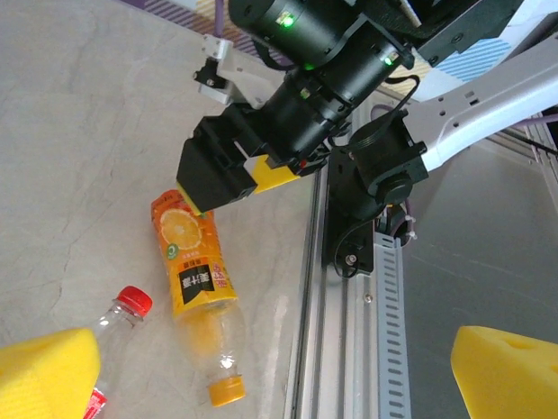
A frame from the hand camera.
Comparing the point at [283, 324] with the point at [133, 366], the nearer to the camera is the point at [133, 366].
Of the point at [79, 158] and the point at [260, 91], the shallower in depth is the point at [260, 91].
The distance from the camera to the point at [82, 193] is 37.5cm.
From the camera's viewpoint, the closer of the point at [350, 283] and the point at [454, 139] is the point at [454, 139].
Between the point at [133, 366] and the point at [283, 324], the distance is 15.5cm.
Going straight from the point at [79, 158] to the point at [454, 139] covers 40.4cm.
